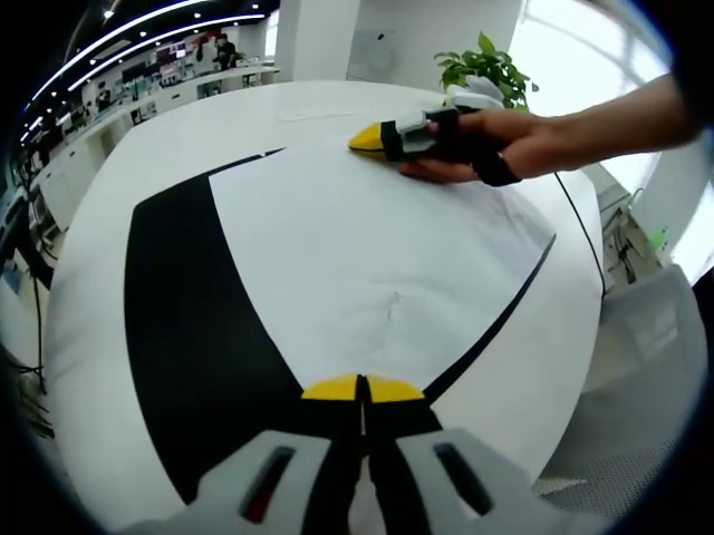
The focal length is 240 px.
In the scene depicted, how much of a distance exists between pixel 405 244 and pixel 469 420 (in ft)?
0.46

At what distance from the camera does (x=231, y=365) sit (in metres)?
0.12

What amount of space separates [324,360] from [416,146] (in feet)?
0.70

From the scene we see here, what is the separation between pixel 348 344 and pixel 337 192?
0.489 feet

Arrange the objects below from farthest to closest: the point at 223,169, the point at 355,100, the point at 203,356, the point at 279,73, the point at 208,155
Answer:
the point at 279,73
the point at 355,100
the point at 208,155
the point at 223,169
the point at 203,356

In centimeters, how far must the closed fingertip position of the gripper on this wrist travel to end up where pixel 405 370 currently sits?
2.5

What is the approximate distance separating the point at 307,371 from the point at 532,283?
0.730 feet

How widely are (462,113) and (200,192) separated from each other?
29.0cm

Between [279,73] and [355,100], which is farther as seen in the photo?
[279,73]

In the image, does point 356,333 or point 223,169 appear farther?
point 223,169

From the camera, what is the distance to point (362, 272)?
165mm

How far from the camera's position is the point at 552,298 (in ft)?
0.61

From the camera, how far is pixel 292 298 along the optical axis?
0.15m

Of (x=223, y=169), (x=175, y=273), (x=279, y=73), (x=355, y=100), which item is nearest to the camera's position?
(x=175, y=273)

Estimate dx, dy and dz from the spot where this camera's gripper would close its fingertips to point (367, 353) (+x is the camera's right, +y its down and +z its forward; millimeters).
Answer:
(1, -8, 15)

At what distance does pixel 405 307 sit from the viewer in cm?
15.1

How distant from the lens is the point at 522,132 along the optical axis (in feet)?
0.48

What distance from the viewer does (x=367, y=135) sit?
23.4 centimetres

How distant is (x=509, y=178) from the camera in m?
0.17

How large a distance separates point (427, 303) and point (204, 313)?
0.15 m

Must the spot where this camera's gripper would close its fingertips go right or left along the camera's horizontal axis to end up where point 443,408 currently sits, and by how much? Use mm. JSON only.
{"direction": "right", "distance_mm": 47}

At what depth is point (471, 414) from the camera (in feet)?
0.38

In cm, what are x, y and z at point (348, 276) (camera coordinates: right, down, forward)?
(-0.8, 0.7, 16.2)

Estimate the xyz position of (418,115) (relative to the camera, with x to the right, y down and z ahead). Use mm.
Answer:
(58, -149, 191)

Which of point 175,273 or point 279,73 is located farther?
point 279,73

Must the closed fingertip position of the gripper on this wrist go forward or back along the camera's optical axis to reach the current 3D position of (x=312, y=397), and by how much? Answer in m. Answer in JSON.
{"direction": "back", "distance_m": 0.028}

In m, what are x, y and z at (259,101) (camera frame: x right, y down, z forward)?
(-0.270, -0.445, 0.475)
